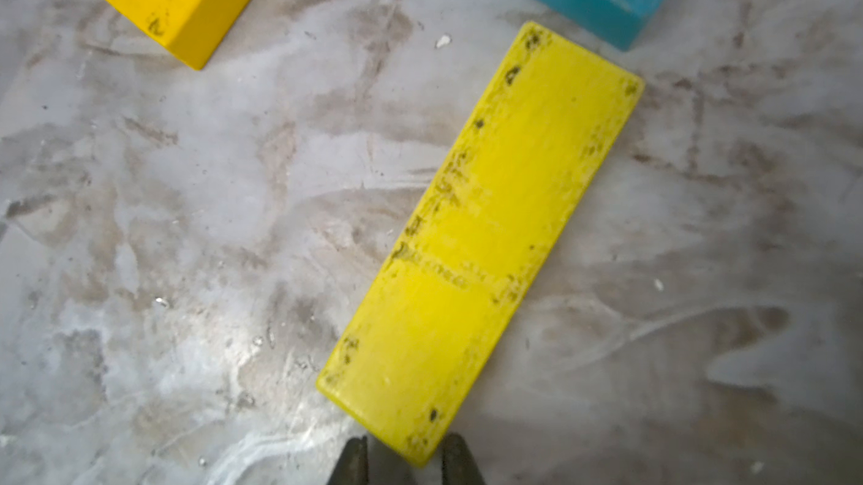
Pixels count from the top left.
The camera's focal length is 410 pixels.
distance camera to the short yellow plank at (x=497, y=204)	8.8 centimetres
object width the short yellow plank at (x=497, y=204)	2.8 centimetres
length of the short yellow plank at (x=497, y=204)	8.9 centimetres
